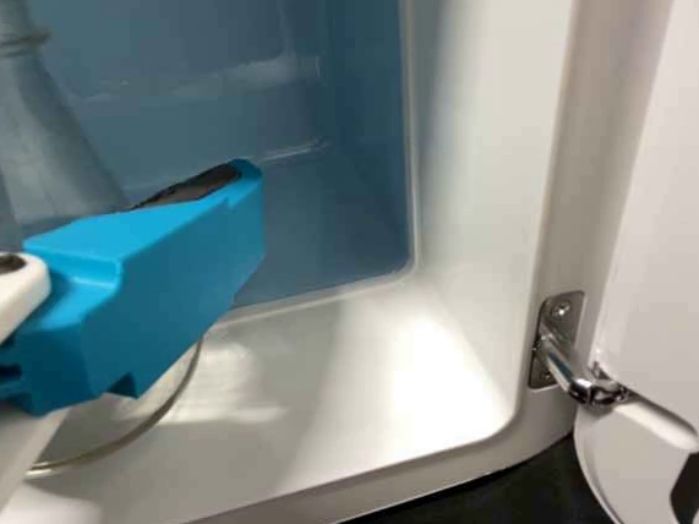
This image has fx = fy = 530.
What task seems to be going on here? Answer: Reaching into an open compartment
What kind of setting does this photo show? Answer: It shows the inside of a glossy white compartment with a blue back section and an open door.
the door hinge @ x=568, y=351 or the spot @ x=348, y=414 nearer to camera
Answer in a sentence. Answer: That's the door hinge.
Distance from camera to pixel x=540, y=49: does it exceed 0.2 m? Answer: No.
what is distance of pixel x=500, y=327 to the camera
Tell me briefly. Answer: Around 0.159 m.
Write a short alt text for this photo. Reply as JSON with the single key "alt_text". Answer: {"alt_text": "A blue gripper finger with a black pad in front of an open white compartment, with a shiny metal hinge on the right"}
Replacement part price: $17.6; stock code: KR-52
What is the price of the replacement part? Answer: The replacement part costs $17.6.
